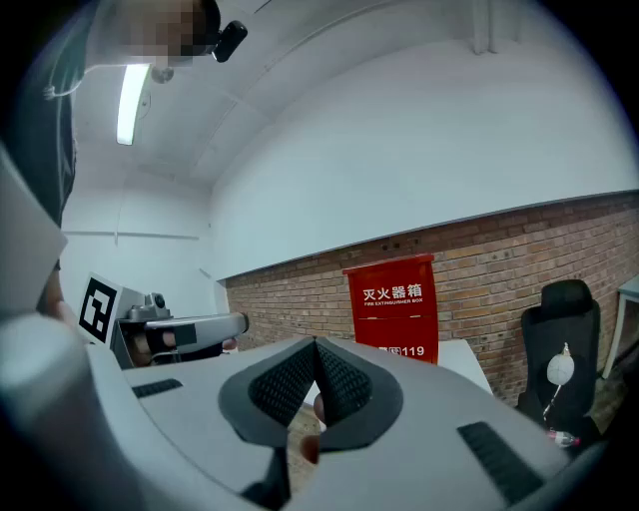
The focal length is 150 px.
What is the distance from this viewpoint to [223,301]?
216.8cm

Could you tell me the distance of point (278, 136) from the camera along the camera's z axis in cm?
140.6

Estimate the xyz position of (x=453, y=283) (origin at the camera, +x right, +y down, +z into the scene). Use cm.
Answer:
(77.1, 15.5, 69.1)

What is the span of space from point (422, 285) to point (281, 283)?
127.8cm

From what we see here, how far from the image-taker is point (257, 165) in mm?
1596

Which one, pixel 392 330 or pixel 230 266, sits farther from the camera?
pixel 230 266

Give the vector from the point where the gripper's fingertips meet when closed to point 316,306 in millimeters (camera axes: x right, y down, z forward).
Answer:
(-23, 370, 1133)

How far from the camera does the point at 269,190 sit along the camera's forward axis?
56.18 inches

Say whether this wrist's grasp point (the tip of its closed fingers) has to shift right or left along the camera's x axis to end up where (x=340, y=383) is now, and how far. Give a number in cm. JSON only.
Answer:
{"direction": "right", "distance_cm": 1.9}

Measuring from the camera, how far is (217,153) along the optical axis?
173.5 centimetres

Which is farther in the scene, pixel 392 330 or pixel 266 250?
pixel 266 250

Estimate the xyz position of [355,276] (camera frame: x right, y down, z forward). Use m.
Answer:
(0.154, 0.085, 0.626)

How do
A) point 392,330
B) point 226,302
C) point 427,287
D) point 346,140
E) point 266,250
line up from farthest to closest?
1. point 226,302
2. point 266,250
3. point 346,140
4. point 392,330
5. point 427,287

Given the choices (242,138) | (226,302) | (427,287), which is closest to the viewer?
(427,287)

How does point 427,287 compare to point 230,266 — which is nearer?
point 427,287

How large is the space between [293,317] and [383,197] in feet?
4.18

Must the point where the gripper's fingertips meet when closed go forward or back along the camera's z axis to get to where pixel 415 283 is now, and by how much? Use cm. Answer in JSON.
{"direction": "forward", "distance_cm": 38.3}

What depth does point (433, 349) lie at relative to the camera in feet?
1.42

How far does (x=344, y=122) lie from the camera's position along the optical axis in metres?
0.94

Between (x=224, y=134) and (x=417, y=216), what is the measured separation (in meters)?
2.40

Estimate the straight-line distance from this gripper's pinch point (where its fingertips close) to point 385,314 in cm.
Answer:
54.7

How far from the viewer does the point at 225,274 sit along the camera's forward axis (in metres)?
1.97

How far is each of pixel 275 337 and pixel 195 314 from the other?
1432 millimetres

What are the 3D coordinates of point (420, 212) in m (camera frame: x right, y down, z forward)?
(0.540, -0.240, 0.700)

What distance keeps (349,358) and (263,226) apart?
1.56 metres

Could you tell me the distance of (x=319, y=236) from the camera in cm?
107.3

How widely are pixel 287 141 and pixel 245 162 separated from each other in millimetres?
871
